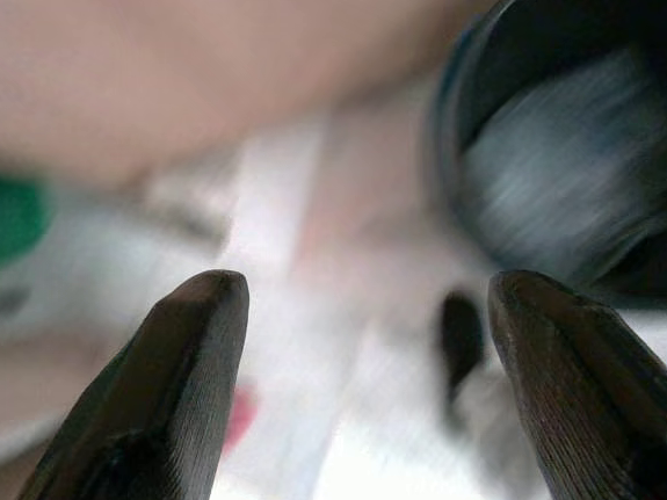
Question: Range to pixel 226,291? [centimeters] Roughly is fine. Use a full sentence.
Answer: In camera coordinates, pixel 226,291 has a depth of 8 cm.

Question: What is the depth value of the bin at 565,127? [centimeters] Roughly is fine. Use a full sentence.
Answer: In camera coordinates, the bin at 565,127 has a depth of 55 cm.

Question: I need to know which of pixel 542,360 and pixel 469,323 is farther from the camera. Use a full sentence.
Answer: Measured from the camera, the farther of pixel 542,360 and pixel 469,323 is pixel 469,323.

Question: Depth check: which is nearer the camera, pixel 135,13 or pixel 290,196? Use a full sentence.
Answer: When pixel 135,13 and pixel 290,196 are compared by distance to the camera, the closer is pixel 135,13.

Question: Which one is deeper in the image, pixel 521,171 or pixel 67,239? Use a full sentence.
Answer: Measured from the camera, the farther of pixel 67,239 and pixel 521,171 is pixel 67,239.

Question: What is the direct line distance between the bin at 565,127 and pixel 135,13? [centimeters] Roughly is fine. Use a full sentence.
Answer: A straight line from the bin at 565,127 to pixel 135,13 would be 47 cm long.

